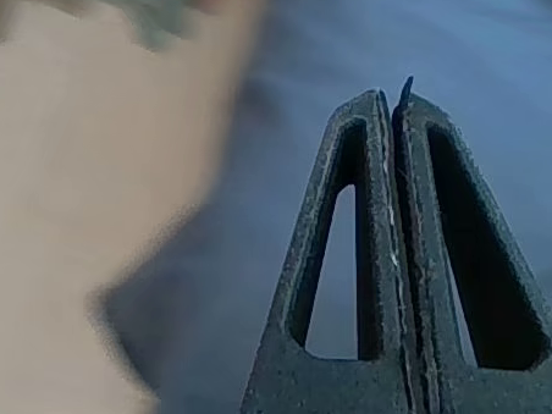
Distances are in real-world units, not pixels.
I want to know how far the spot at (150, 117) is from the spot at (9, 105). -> 199 millimeters
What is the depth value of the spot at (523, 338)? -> 89 millimeters
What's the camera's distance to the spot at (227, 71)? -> 1219 millimeters
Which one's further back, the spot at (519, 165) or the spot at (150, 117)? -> the spot at (150, 117)
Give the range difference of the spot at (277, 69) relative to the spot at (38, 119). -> -580 millimeters
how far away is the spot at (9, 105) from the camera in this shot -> 1144 millimeters
